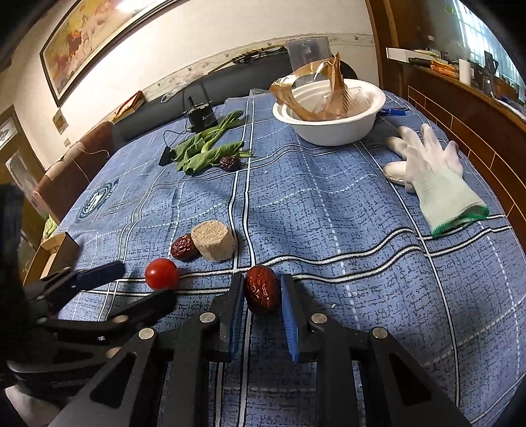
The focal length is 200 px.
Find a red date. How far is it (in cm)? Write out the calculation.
Position in the image: (262, 285)
Endpoints: (261, 265), (263, 315)
Size in pixels = √((263 - 261)² + (315 - 265)²) = 50 px
Real size ≈ 3.0 cm
Depth = focal length · real size / size in pixels = 200 · 3.0 / 50 = 12.0 cm
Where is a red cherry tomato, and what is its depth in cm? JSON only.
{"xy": [161, 275], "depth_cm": 13.8}
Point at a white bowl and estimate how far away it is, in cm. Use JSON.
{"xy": [342, 131], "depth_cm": 18.6}
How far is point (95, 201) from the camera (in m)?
0.355
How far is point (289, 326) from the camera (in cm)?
7.9
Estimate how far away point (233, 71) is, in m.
0.942
